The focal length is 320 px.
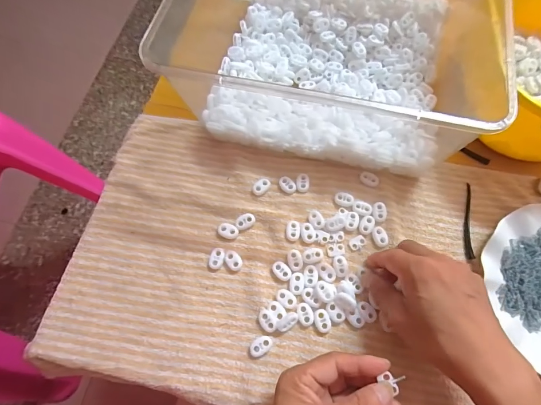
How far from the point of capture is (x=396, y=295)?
0.280 metres

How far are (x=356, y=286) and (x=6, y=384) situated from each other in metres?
0.789

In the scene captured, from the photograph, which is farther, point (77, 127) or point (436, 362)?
point (77, 127)

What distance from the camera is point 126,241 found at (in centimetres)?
37.0

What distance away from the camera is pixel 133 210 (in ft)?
1.254

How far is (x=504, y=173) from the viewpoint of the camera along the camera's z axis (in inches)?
14.35

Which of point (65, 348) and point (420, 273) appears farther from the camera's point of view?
point (65, 348)

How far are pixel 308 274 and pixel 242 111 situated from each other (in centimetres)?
19.6

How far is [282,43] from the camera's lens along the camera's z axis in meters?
0.430

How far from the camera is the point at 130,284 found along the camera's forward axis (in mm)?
352

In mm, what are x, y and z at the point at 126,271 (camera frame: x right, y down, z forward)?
(-149, 72, 356)

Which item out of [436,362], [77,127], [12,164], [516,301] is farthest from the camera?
[77,127]

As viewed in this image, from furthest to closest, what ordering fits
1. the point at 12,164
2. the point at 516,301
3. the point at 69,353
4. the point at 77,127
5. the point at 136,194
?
1. the point at 77,127
2. the point at 12,164
3. the point at 136,194
4. the point at 69,353
5. the point at 516,301

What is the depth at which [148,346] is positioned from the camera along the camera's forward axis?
32.5 cm

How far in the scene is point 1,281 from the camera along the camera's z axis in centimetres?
86.6

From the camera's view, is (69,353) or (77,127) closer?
(69,353)

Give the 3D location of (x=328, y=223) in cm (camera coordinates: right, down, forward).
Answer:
(6.3, 2.4, 34.8)

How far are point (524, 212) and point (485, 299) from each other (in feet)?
0.431

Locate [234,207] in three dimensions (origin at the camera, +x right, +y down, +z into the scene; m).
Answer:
(-0.039, 0.006, 0.369)

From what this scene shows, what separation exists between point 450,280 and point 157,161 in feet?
1.100

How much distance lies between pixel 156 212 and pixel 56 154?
1.346 feet

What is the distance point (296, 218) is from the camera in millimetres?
361

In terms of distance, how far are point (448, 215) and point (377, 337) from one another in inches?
6.22
